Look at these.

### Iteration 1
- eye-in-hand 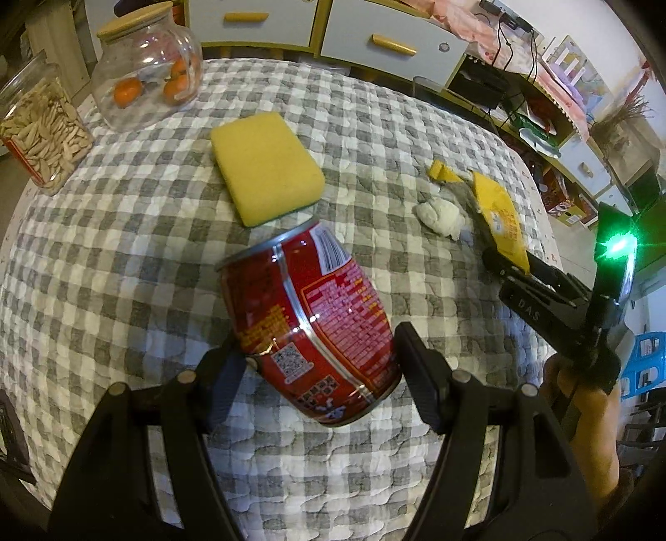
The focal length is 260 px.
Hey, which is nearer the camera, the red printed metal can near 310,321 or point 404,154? red printed metal can near 310,321

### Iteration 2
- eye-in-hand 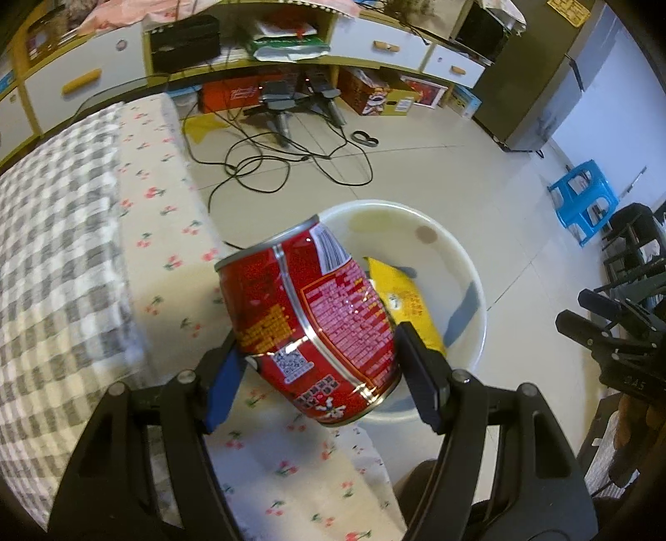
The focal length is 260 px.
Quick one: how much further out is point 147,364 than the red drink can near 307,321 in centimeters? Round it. 3
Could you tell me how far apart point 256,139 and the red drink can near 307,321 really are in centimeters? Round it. 71
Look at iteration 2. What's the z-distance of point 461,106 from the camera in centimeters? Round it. 114
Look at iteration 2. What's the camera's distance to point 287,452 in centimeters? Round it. 12
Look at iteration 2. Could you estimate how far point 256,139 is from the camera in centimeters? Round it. 66
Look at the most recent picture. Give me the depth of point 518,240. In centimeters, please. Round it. 76
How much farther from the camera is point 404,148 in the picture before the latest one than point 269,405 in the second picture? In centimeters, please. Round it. 11
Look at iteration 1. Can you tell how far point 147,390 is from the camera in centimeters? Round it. 6
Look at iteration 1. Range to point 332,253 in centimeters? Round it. 10
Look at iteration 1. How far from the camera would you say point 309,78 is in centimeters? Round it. 26
